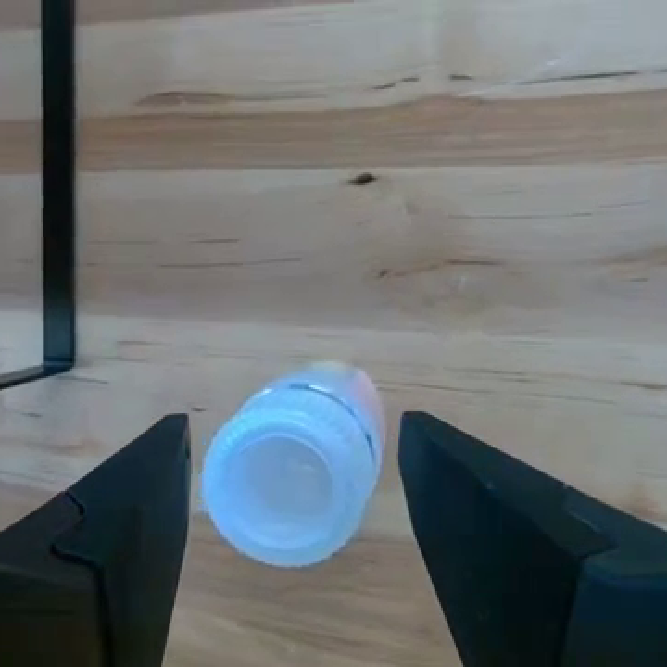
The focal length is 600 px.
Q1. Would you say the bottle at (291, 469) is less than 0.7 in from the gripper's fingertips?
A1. Yes.

